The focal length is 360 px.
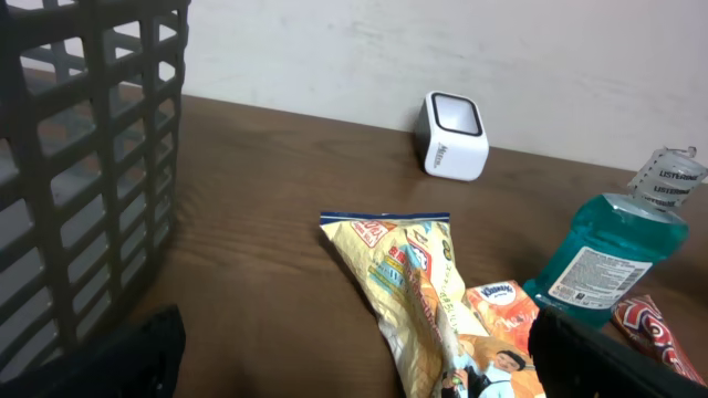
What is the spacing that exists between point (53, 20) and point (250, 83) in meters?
0.478

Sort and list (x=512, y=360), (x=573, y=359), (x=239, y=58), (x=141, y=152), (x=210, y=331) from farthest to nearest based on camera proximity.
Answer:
(x=239, y=58), (x=210, y=331), (x=512, y=360), (x=141, y=152), (x=573, y=359)

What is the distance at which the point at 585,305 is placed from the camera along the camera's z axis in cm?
30.8

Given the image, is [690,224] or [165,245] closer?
[165,245]

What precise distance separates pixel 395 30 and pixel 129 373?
0.557 metres

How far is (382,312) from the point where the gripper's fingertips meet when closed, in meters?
0.196

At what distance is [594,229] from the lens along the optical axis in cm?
27.9

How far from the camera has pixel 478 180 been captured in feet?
1.781

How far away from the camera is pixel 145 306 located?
0.262 m

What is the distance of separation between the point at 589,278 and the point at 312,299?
0.754 feet

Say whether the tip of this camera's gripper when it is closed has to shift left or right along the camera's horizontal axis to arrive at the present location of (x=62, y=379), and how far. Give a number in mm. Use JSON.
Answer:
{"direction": "left", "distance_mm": 47}

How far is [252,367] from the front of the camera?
24.4cm

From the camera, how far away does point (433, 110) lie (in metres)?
0.523

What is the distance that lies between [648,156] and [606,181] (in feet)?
0.485

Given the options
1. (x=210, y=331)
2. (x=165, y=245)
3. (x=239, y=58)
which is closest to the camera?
(x=210, y=331)

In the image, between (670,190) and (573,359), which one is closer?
(573,359)

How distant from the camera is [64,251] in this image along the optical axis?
14.6 centimetres

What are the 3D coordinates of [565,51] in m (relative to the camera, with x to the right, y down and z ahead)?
(0.338, -0.241, 0.577)

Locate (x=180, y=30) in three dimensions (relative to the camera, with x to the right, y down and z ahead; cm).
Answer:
(-9.9, -9.6, 20.1)

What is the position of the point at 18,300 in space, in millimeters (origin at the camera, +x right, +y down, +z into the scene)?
(-123, 36, 129)

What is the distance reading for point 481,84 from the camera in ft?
1.962

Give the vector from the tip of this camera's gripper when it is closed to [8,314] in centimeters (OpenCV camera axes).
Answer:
(-12.3, 0.7, 3.2)

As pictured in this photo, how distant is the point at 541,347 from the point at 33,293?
175mm

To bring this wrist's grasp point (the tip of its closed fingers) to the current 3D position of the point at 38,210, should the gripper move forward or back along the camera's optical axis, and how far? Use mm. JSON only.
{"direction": "forward", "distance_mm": 29}

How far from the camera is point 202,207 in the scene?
14.34 inches

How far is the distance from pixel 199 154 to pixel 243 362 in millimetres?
280

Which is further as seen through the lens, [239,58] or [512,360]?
[239,58]
